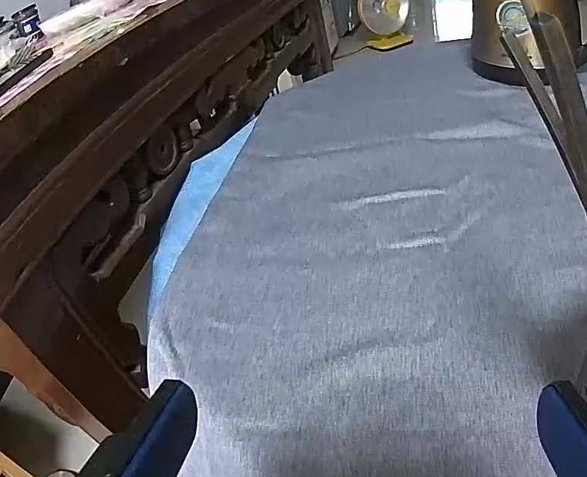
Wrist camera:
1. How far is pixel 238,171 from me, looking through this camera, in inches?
Approximately 21.0 inches
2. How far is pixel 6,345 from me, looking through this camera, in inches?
Approximately 13.7 inches
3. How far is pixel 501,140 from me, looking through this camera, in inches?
Approximately 18.6 inches
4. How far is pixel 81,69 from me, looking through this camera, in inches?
Approximately 14.9 inches
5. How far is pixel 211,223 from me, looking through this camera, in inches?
Approximately 18.2 inches
